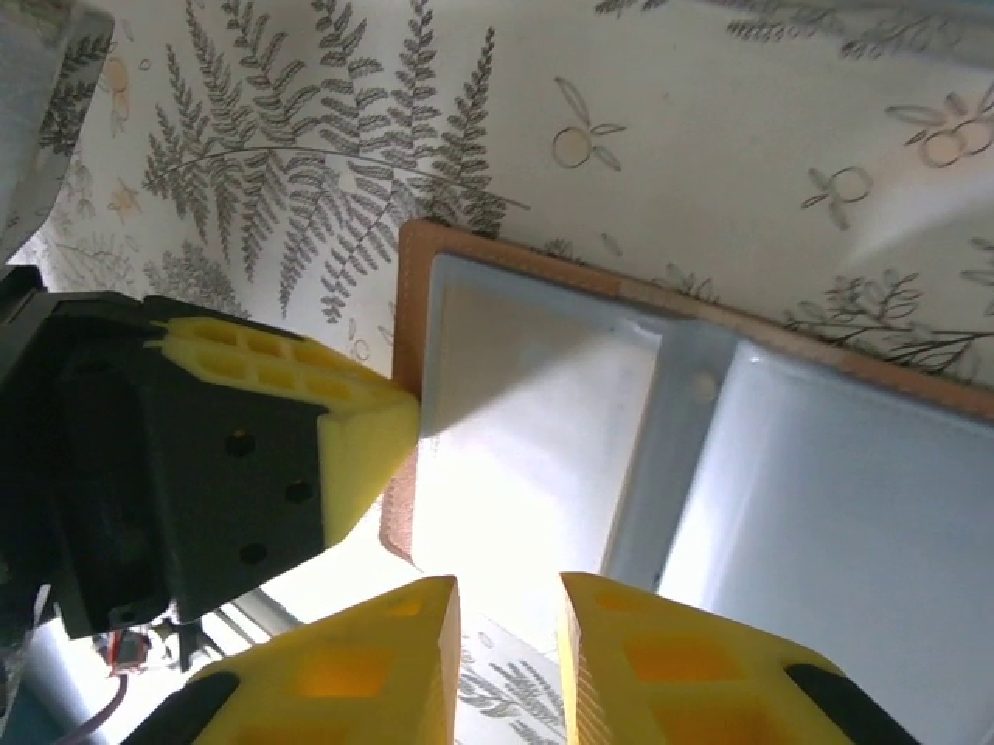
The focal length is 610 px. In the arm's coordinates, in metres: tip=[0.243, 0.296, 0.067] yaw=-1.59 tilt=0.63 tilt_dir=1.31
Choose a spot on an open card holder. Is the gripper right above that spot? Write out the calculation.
Open card holder: at (536, 407)
Where the gripper would land: (627, 488)
Offset right in the picture ≈ -0.022 m
Offset up in the picture ≈ 0.014 m
Picture right, in the arm's axes = (cos(yaw), sin(yaw)) = (cos(-1.59), sin(-1.59)) = (-0.019, -1.000)
Picture up, in the arm's axes = (-sin(yaw), cos(yaw)) = (1.000, -0.019)
Move = offset right × picture right + offset up × picture up = -0.022 × (-0.019, -1.000) + 0.014 × (1.000, -0.019) = (0.014, 0.022) m
Goal = tip + move = (0.243, 0.296) + (0.014, 0.022) = (0.257, 0.318) m
Distance to move = √(0.014² + 0.022²) = 0.026 m
Lined up (within 0.02 m)? 0.026 ≥ 0.02, so no
